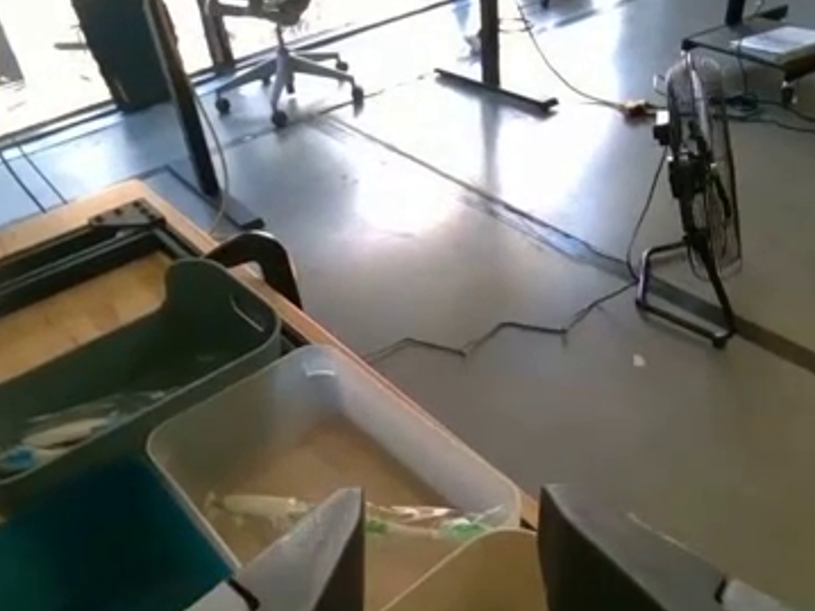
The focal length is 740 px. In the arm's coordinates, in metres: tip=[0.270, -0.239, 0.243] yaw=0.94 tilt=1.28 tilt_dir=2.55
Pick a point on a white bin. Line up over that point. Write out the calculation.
White bin: pixel (305, 432)
Where the gripper would land: below the picture
Gap right in the picture ≈ -0.099 m
Gap up in the picture ≈ 0.284 m
Picture right, in the arm's axes = (cos(yaw), sin(yaw)) = (cos(0.94), sin(0.94)) = (0.590, 0.808)
Picture up, in the arm's axes = (-sin(yaw), cos(yaw)) = (-0.808, 0.590)
Move = gap right × picture right + gap up × picture up = -0.099 × (0.590, 0.808) + 0.284 × (-0.808, 0.590) = (-0.288, 0.088) m
New position = tip + move = (0.270, -0.239) + (-0.288, 0.088) = (-0.018, -0.151) m
Length of the move = √((-0.288)² + 0.088²) = 0.301 m
Lined up to begin with (within 0.02 m)? 0.301 ≥ 0.02, so no
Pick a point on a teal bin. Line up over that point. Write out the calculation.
Teal bin: pixel (48, 593)
Where the gripper would land: below the picture
Gap right in the picture ≈ -0.238 m
Gap up in the picture ≈ 0.178 m
Picture right, in the arm's axes = (cos(yaw), sin(yaw)) = (cos(0.94), sin(0.94)) = (0.590, 0.808)
Picture up, in the arm's axes = (-sin(yaw), cos(yaw)) = (-0.808, 0.590)
Move = gap right × picture right + gap up × picture up = -0.238 × (0.590, 0.808) + 0.178 × (-0.808, 0.590) = (-0.284, -0.087) m
New position = tip + move = (0.270, -0.239) + (-0.284, -0.087) = (-0.014, -0.326) m
Length of the move = √((-0.284)² + (-0.087)²) = 0.297 m
Lined up to begin with (within 0.02 m)? 0.297 ≥ 0.02, so no
